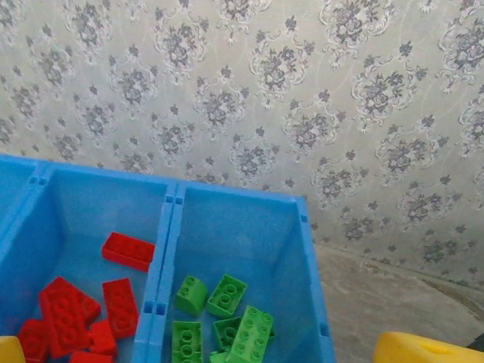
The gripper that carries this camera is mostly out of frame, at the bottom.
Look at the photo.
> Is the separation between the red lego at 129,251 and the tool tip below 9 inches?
nope
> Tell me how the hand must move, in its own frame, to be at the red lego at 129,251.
left: 3.3 inches, down: 6.2 inches, forward: 12.6 inches
